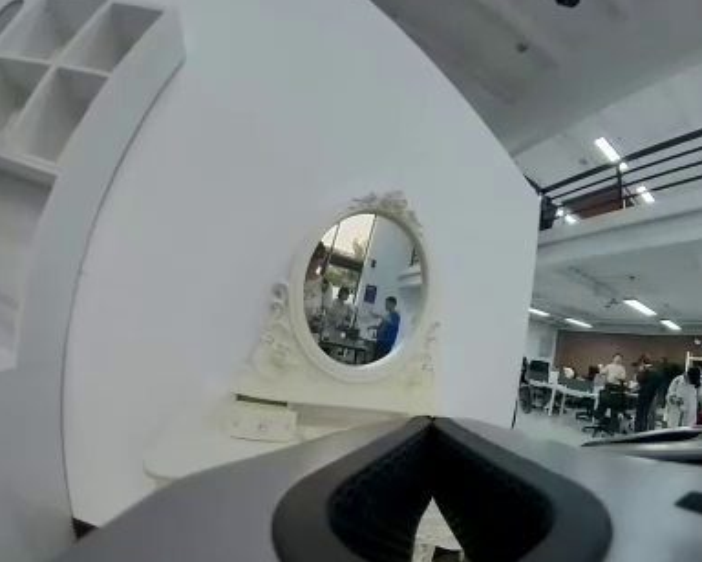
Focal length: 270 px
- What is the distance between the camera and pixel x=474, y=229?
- 1161 mm.
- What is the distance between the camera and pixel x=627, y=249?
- 2039 mm.
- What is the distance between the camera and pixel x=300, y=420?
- 817 mm.
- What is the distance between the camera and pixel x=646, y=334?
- 3787 mm.
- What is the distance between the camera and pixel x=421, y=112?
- 1151 mm.
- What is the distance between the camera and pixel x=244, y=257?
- 945 mm.
